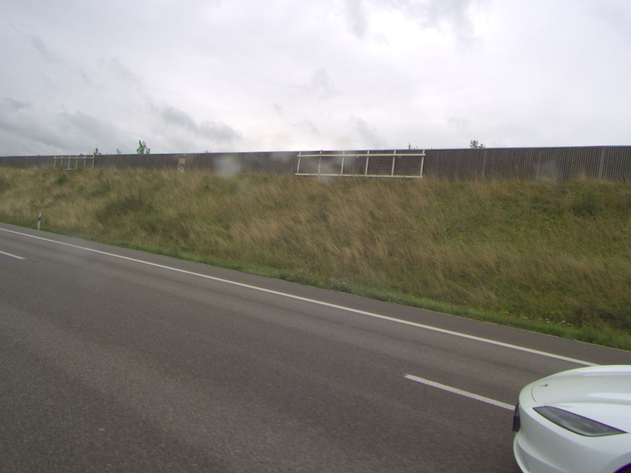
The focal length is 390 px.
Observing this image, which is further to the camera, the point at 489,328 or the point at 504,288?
the point at 504,288

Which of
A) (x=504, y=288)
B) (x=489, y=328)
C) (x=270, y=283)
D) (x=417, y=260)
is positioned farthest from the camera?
(x=417, y=260)

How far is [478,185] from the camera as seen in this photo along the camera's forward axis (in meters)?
21.6

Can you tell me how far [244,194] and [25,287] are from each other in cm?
2249

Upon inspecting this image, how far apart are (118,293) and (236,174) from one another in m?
26.8

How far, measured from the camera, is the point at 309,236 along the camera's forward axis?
842 inches

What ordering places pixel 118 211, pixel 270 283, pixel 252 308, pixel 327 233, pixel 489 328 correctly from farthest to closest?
1. pixel 118 211
2. pixel 327 233
3. pixel 270 283
4. pixel 489 328
5. pixel 252 308

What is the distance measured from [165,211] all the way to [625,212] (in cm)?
2824

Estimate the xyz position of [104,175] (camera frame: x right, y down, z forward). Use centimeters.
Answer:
(-2341, -653, 4525)

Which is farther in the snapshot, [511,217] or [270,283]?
[511,217]

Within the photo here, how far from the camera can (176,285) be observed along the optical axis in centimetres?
1012

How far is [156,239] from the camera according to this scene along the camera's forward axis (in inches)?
1015

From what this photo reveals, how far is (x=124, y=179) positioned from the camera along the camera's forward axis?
41090 millimetres

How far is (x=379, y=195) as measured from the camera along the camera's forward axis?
79.4 ft

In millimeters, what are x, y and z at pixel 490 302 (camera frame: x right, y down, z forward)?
(6435, 2317, 13889)

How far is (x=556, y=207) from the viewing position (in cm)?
1784

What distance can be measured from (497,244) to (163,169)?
1308 inches

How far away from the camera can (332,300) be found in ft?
37.1

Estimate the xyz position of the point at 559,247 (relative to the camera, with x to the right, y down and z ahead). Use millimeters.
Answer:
(10390, 435, 15958)

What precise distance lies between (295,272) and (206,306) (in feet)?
27.9

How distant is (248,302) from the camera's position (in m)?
8.89

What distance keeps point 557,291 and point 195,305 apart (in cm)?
1281

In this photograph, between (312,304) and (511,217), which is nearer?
(312,304)
